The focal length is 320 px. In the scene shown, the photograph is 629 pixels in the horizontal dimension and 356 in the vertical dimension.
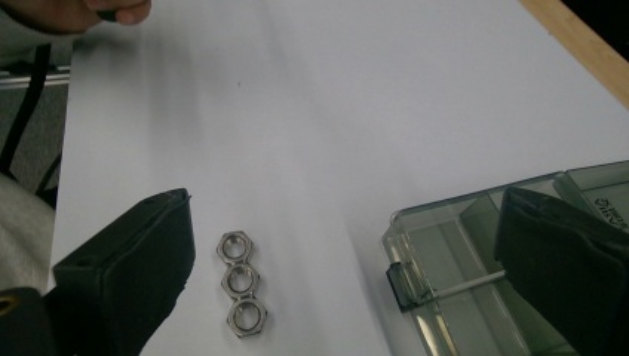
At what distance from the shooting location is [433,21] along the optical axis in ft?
1.179

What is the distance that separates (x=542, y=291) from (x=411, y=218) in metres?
0.162

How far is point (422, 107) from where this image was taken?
0.954 ft

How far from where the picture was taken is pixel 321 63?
305mm

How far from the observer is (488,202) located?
0.678 ft

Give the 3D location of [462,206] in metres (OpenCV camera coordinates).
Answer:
(0.110, 0.022, 0.240)

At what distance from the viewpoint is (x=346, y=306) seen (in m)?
0.200

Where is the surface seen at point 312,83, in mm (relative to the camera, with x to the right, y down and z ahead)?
(-2, -85, 291)

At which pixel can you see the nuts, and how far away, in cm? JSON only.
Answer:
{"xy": [241, 287], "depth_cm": 19.9}

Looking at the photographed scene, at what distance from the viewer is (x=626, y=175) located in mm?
257

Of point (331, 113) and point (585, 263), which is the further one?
point (331, 113)

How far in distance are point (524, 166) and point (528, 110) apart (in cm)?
7.1

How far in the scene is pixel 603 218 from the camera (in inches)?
8.88

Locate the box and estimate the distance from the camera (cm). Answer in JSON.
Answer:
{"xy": [447, 273], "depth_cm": 21.5}

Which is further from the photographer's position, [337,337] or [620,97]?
[620,97]

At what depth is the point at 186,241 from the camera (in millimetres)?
77

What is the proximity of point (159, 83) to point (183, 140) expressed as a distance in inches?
2.55

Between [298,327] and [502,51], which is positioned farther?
[502,51]

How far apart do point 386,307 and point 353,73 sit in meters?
0.207
